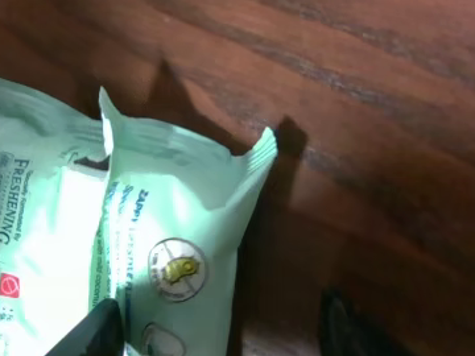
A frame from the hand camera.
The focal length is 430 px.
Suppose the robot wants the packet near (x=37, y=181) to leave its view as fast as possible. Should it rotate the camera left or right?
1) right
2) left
1) right
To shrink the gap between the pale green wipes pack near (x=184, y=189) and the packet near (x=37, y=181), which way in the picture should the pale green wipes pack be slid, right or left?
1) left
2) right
1) left
